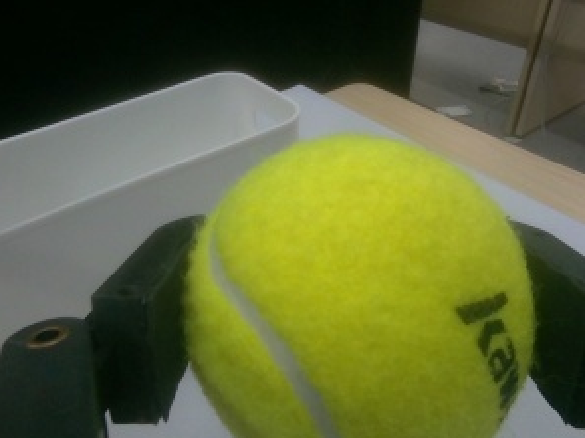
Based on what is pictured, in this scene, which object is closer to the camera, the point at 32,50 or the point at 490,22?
the point at 32,50

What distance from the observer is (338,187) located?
65 millimetres

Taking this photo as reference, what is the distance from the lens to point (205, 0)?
1115 mm

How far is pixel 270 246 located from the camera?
0.209 ft

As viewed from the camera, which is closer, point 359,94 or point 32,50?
point 359,94

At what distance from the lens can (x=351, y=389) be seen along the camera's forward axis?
6.1cm

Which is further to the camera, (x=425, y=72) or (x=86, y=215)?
(x=425, y=72)

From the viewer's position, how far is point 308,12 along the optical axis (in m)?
1.297

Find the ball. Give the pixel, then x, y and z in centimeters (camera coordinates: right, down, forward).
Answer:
(361,294), at (1.0, 1.0, 5.9)

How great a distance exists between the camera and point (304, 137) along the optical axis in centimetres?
42.9

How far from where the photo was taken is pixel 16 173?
264 mm

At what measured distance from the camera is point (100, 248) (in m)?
0.223

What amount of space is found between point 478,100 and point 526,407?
1.974 m

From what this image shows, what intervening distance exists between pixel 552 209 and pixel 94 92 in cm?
109.1

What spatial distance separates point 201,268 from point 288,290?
0.018 meters

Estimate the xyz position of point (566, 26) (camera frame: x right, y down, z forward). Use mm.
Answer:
(903, -635, 1374)

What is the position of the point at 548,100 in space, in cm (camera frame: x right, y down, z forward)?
(100.5, -46.7, 164.5)

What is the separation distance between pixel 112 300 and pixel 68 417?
20mm
